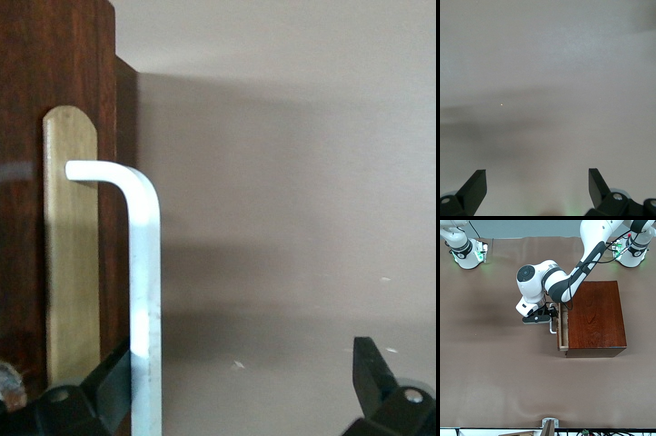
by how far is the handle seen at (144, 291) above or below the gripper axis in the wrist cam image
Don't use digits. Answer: forty millimetres up
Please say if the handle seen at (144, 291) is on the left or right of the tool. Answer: left
